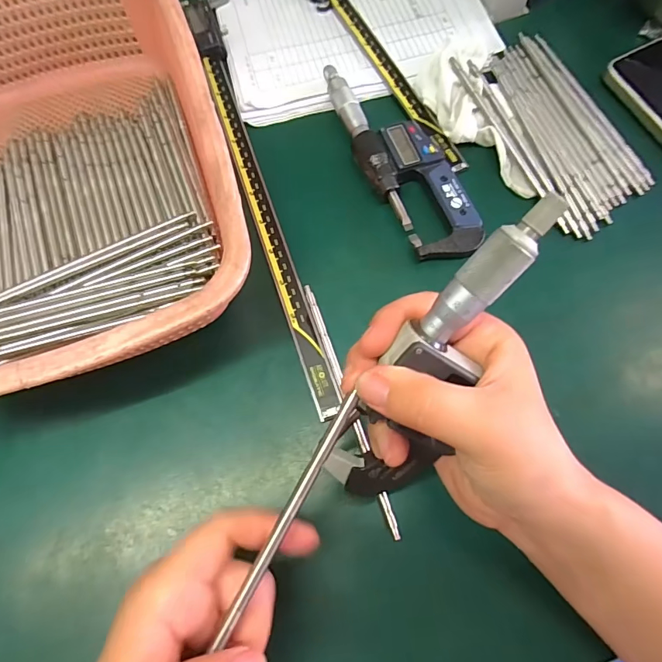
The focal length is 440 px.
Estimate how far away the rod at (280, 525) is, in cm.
18.0
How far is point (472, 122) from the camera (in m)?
0.321
